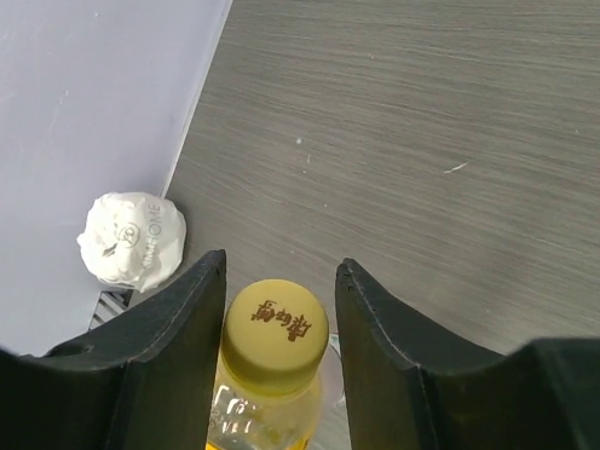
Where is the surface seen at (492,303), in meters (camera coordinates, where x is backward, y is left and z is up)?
(-0.459, -0.184, -0.074)

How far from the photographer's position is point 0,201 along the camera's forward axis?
2.083 ft

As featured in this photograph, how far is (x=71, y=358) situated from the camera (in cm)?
6.8

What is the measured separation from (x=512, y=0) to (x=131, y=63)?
0.526 meters

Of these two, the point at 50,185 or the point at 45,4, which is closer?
the point at 45,4

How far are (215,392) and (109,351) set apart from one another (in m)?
0.081

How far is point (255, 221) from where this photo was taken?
2.096 feet

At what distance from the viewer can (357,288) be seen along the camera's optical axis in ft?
0.373

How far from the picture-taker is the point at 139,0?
0.678m

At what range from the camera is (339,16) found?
0.599 metres

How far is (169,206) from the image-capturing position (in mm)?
691

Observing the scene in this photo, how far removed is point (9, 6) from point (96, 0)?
11.4 cm

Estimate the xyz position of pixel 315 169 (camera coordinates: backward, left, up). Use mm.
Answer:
(-594, -19, 69)

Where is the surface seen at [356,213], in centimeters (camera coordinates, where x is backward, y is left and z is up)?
(-55.3, -6.5, 1.4)

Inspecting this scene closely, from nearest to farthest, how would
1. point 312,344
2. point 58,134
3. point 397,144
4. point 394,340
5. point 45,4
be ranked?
point 394,340, point 312,344, point 397,144, point 45,4, point 58,134

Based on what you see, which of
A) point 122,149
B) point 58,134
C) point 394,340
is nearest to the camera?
point 394,340

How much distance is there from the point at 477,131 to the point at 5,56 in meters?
0.572

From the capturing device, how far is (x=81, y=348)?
75mm

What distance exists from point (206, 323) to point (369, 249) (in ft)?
1.430

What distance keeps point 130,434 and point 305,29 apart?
2.096 ft

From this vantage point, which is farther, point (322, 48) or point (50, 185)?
point (50, 185)

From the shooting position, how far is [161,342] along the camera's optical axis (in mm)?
80
